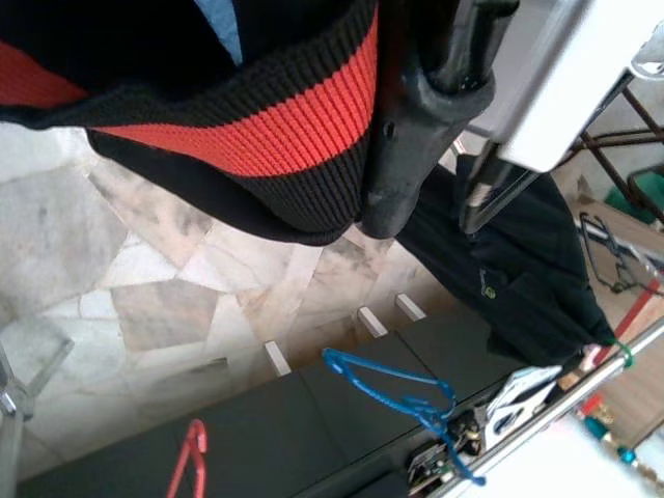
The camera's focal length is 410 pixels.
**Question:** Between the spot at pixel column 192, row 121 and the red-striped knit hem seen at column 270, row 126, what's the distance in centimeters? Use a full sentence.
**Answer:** Taking depth into account, the spot at pixel column 192, row 121 and the red-striped knit hem seen at column 270, row 126 are 1.4 cm apart.

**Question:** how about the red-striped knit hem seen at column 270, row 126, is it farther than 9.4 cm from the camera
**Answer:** No

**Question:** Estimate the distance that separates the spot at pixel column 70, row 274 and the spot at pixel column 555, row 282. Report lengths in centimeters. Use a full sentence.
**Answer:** The segment joining the spot at pixel column 70, row 274 and the spot at pixel column 555, row 282 has a length of 99.8 cm.

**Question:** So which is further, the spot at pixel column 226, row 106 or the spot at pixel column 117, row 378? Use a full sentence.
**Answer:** In this photo, of the spot at pixel column 226, row 106 and the spot at pixel column 117, row 378, the more distant one is the spot at pixel column 117, row 378.

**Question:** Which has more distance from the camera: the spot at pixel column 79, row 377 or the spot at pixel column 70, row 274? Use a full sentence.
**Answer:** Seen from the camera, of the spot at pixel column 70, row 274 and the spot at pixel column 79, row 377 the further one is the spot at pixel column 79, row 377.

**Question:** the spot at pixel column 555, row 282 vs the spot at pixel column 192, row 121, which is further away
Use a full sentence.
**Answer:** Between the spot at pixel column 555, row 282 and the spot at pixel column 192, row 121, the object deeper in the scene is the spot at pixel column 555, row 282.

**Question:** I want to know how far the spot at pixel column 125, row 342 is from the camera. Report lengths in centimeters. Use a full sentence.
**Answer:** Along the camera's viewing axis, the spot at pixel column 125, row 342 is 110.5 cm out.

